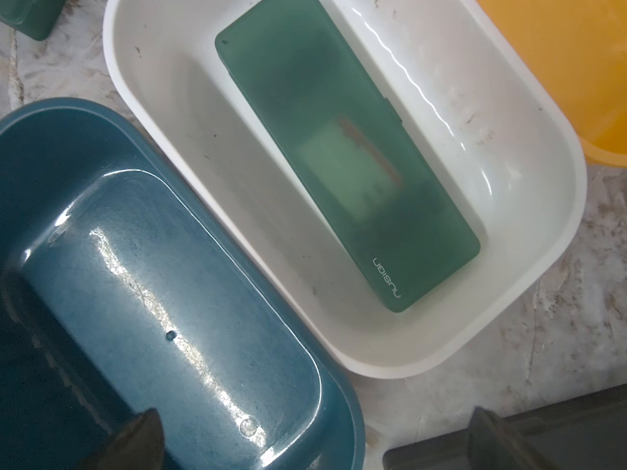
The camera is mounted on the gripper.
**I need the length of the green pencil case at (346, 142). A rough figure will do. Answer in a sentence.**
That's around 194 millimeters.

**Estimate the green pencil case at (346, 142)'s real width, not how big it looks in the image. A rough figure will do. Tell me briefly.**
Something like 72 millimeters.

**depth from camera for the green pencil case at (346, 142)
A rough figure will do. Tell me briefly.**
About 204 millimeters.

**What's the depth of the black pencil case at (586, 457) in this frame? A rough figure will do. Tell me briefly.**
About 203 millimeters from the camera.

